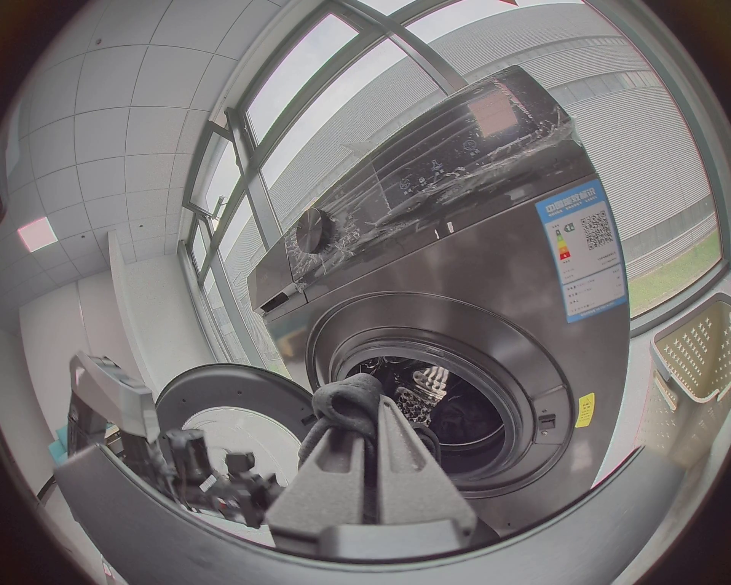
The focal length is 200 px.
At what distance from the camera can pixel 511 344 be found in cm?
16.5

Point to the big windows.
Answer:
(319,83)

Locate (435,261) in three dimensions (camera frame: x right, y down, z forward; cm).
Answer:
(6.7, -2.9, 18.2)

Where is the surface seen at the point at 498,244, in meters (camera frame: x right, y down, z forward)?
(0.112, -0.040, 0.146)

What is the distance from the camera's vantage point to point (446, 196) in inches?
5.93

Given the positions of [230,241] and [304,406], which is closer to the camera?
[304,406]

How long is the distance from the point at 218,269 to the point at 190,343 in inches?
65.31

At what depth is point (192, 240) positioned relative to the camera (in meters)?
2.804

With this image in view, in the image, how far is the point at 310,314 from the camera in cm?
31.5

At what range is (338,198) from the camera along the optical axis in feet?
0.734

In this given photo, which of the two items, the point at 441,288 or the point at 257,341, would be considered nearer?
the point at 441,288

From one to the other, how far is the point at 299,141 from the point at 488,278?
1529mm

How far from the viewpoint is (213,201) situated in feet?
6.638

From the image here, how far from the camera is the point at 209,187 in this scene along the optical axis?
2012 mm

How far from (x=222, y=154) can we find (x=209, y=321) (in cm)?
268.1

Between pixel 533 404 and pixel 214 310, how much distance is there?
12.854 ft

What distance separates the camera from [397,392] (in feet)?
2.049

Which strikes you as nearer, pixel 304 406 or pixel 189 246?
pixel 304 406
